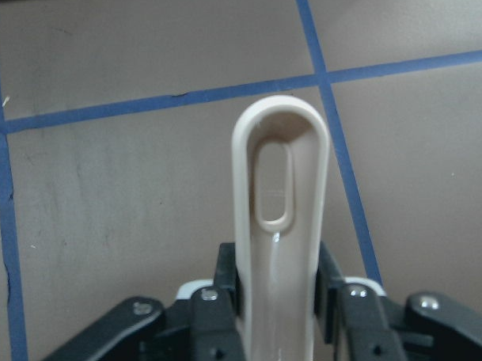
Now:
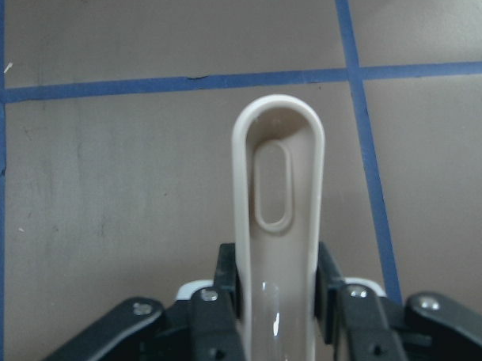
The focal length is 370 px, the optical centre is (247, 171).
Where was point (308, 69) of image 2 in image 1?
[280, 77]
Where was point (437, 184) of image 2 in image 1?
[404, 172]
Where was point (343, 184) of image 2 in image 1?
hidden
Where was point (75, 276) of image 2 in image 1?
[86, 284]
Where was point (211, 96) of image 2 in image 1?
[194, 111]
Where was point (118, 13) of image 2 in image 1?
[102, 42]
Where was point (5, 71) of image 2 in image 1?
[3, 105]
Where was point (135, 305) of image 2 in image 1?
on the gripper
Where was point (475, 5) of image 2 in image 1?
[428, 5]
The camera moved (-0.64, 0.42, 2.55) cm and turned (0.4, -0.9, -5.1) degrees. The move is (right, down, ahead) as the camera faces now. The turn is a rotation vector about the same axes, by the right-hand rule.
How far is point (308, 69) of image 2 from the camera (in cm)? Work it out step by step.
Match in image 1: (280, 77)
Lens distortion: small
Without the rotation = (280, 77) rotated by (-0.4, 0.9, 5.1) degrees = (294, 83)
Parallax in x = 294 - 308 = -14 px
Pixels from centre = 294 - 247 = 47 px
Depth = (focal length * move right - pixels from centre * move ahead) / parallax = (370 * (-0.64) - 47 * 2.55) / (-14) = (-236.8 - 119.85) / (-14) = -356.65 / (-14) = 25.5 cm
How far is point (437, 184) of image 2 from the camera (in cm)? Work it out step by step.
Match in image 1: (404, 172)
Lens distortion: small
Without the rotation = (404, 172) rotated by (-0.4, 0.9, 5.1) degrees = (410, 189)
Parallax in x = 410 - 437 = -27 px
Pixels from centre = 410 - 247 = 163 px
Depth = (focal length * move right - pixels from centre * move ahead) / parallax = (370 * (-0.64) - 163 * 2.55) / (-27) = (-236.8 - 415.65) / (-27) = -652.45 / (-27) = 24.2 cm
